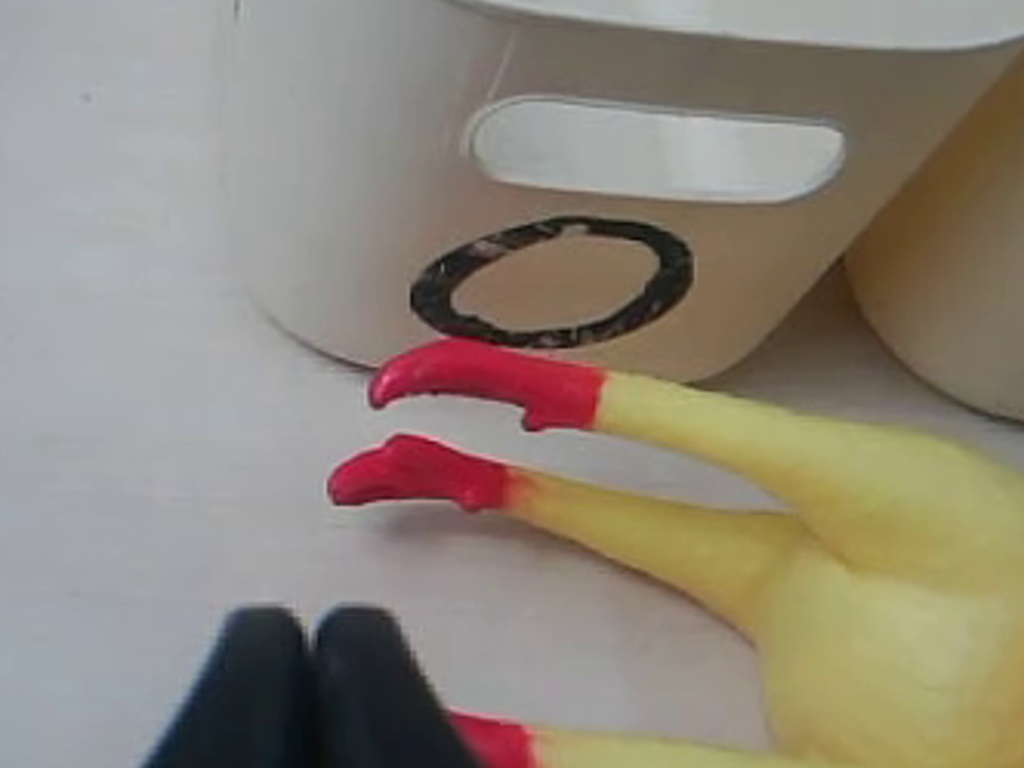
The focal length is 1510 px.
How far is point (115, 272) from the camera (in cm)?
40.5
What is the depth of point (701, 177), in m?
0.423
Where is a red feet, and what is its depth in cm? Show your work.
Location: (559, 393)
Opposite edges: (383, 367), (596, 400)
Size in pixels = sqrt((596 - 383)^2 + (400 - 367)^2) = 216 px
True size: about 4.4 cm
Distance = focal length * true size / size in pixels = 1510 * 4.4 / 216 = 30.8 cm
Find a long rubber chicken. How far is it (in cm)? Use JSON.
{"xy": [923, 578], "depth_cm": 29.9}
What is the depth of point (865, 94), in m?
0.300
